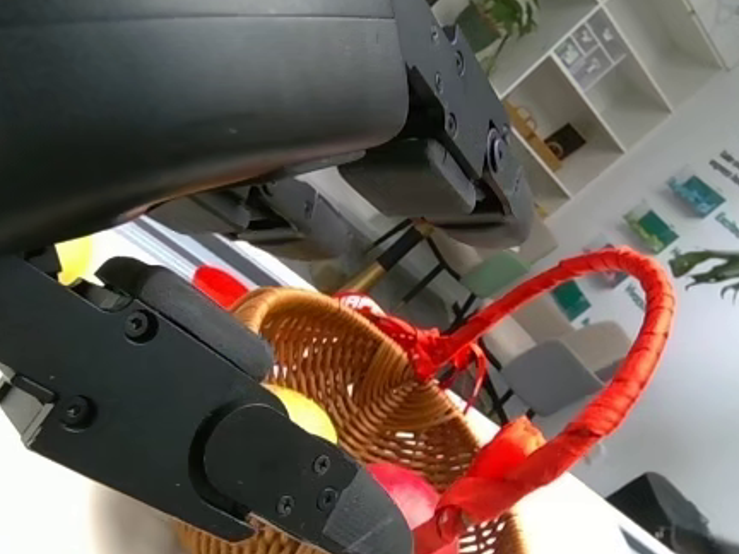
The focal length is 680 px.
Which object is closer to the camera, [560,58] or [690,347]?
[690,347]

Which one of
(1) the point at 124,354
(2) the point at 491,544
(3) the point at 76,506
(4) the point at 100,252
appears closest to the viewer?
(1) the point at 124,354

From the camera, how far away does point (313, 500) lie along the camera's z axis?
0.364ft

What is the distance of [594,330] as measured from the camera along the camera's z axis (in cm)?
300.7

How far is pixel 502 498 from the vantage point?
19.3 cm

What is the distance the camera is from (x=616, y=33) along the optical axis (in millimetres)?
3751

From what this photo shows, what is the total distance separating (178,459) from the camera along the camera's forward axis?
0.095 meters

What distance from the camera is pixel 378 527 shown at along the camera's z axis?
0.409 feet

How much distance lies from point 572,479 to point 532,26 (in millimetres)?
3500

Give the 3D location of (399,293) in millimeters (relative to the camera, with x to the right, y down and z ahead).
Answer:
(151, 84, 3382)

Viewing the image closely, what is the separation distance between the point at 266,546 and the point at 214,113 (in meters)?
0.193

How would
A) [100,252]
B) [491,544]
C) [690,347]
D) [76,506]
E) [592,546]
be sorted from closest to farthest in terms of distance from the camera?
[76,506] → [491,544] → [100,252] → [592,546] → [690,347]

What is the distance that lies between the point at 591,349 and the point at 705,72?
6.269 feet

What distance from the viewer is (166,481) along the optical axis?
0.310 feet

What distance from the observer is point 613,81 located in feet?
13.013

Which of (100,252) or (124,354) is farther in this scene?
(100,252)

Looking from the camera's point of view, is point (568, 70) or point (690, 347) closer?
point (690, 347)

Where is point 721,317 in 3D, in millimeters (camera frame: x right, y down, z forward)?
(1540, 176, 2882)

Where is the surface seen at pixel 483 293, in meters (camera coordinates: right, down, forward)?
(0.545, 0.080, 3.226)

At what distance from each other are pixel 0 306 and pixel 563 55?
410.1 centimetres

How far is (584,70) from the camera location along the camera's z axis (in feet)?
12.716

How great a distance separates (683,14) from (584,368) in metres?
2.131

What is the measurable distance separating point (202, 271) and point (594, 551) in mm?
499
